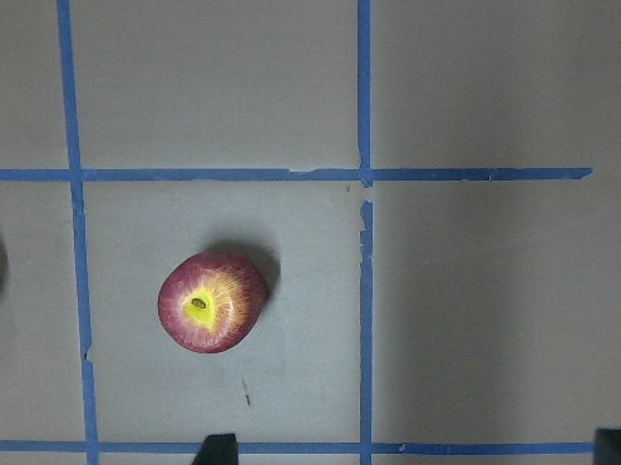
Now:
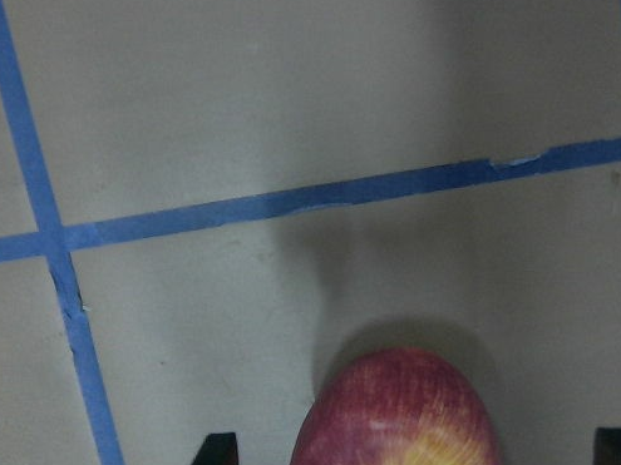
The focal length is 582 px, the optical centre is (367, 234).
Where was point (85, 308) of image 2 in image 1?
[84, 211]
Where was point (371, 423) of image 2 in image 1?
[198, 267]
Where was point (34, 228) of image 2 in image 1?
[67, 167]
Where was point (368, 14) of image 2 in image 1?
[239, 94]
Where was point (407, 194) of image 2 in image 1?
[247, 180]
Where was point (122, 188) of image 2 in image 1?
[113, 155]
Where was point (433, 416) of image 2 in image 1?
[224, 268]
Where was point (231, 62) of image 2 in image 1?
[174, 105]
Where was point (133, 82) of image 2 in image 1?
[127, 107]
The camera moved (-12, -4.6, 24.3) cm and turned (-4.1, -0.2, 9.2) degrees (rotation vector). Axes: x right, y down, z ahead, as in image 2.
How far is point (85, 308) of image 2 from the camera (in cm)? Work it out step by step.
In image 1: (84, 211)
Lens distortion: small
Without the rotation = (84, 211) rotated by (4.1, 0.2, -9.2) degrees = (82, 215)
Shift in y = 215 - 308 = -93 px
Pixels from centre = 215 - 234 = -19 px
Depth = (focal length * move down - pixels from centre * move ahead) / shift = (582 * (-4.6) - (-19) * 24.3) / (-93) = (-2677.2 - (-461.7)) / (-93) = -2215.5 / (-93) = 23.8 cm
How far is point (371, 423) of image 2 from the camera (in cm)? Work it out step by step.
In image 1: (198, 267)
Lens distortion: small
Without the rotation = (198, 267) rotated by (4.1, 0.2, -9.2) degrees = (205, 252)
Shift in y = 252 - 423 = -171 px
Pixels from centre = 252 - 234 = 18 px
Depth = (focal length * move down - pixels from centre * move ahead) / shift = (582 * (-4.6) - 18 * 24.3) / (-171) = (-2677.2 - 437.4) / (-171) = -3114.6 / (-171) = 18.2 cm
